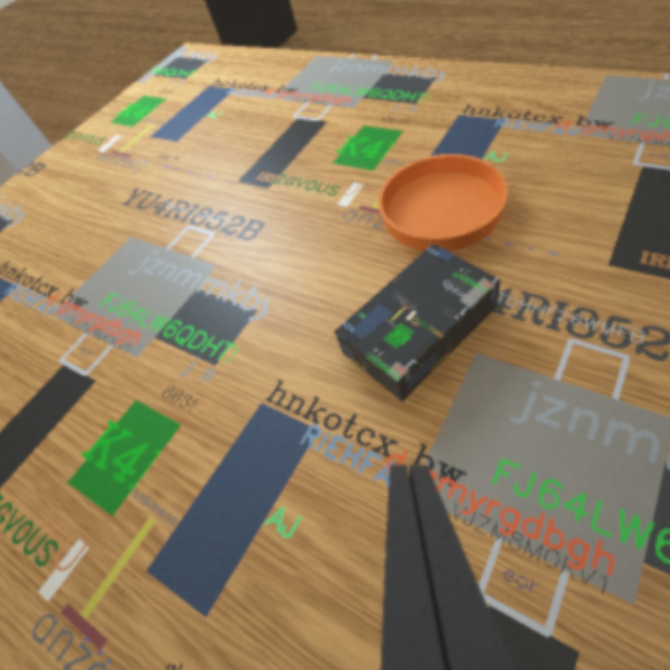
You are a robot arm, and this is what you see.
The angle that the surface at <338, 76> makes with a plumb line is 90°.
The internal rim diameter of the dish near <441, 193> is 9.5 cm.
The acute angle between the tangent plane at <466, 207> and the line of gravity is 90°.
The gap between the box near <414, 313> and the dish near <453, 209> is 1.6 cm.
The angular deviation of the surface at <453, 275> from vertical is 90°.
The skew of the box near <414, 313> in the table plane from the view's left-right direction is 42°.
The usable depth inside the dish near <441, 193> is 1.4 cm.
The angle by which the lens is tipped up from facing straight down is 37°.
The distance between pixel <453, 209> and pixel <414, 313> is 12.9 cm.
